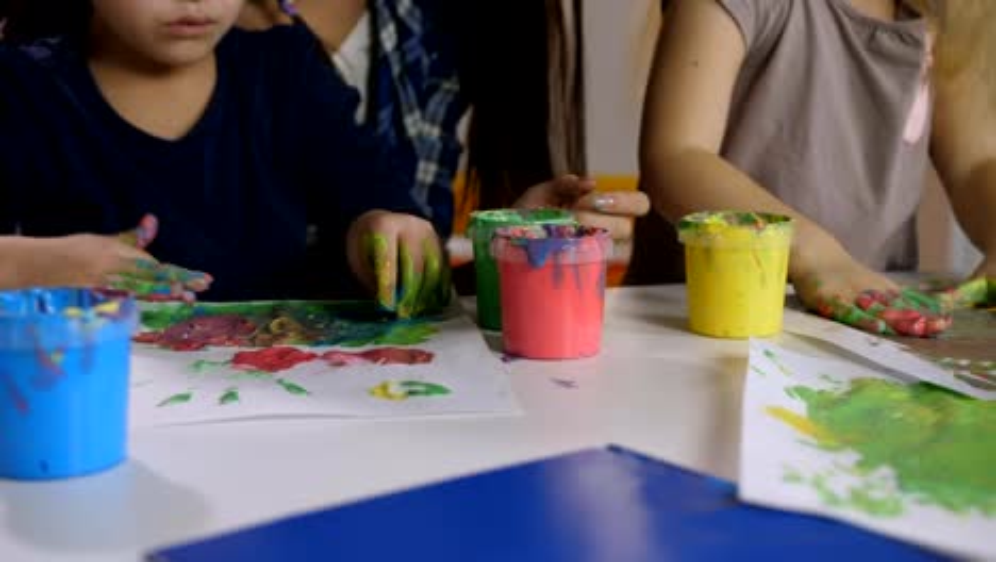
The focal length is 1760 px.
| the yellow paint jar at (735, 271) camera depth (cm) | 129 |
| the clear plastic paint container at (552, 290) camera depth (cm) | 122 |
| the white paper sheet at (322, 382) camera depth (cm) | 115 |
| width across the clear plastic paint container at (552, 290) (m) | 0.07 |
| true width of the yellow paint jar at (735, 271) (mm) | 73 |
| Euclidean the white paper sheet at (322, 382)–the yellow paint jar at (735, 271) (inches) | 13 |
